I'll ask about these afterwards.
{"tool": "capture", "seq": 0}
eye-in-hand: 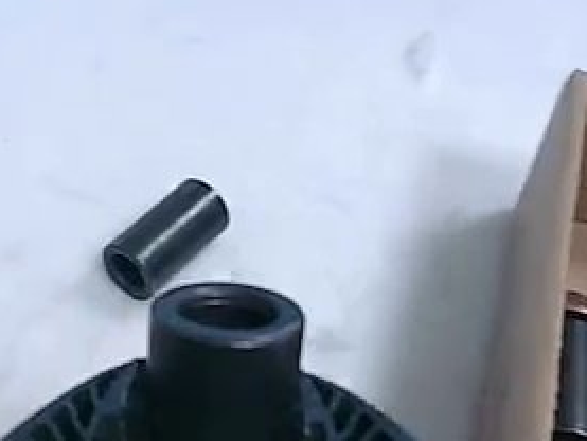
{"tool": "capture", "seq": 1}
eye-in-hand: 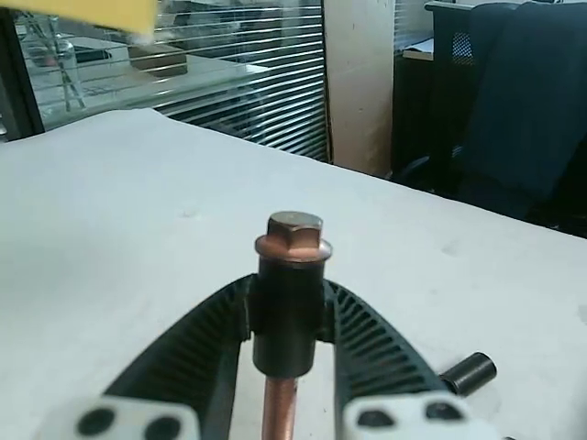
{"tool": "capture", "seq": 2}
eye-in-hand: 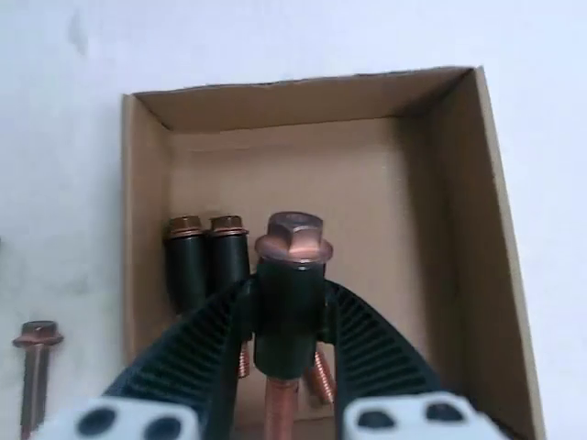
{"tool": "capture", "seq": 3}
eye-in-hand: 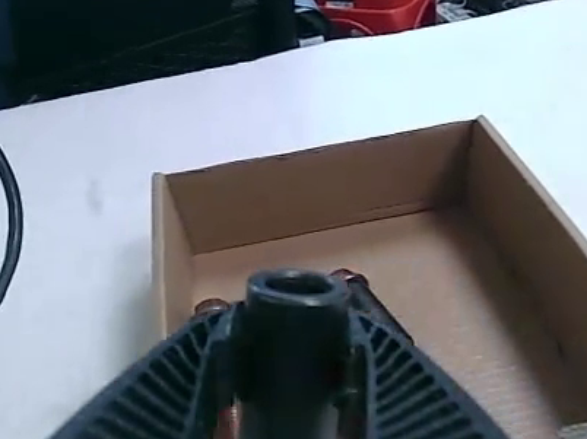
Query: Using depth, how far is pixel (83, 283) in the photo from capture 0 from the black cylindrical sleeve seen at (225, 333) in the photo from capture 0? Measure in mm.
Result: 143
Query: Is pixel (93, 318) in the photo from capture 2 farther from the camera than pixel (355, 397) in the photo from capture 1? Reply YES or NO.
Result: YES
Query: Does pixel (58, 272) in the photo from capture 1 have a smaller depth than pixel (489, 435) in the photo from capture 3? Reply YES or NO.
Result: NO
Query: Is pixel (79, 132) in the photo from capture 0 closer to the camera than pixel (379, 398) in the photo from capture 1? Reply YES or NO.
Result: NO
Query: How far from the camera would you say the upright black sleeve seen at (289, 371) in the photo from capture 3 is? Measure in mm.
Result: 122
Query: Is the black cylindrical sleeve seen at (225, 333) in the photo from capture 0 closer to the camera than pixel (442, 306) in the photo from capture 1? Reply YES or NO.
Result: YES
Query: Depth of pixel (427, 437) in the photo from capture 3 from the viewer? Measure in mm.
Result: 93
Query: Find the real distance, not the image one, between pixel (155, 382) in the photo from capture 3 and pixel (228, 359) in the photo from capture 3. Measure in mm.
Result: 19
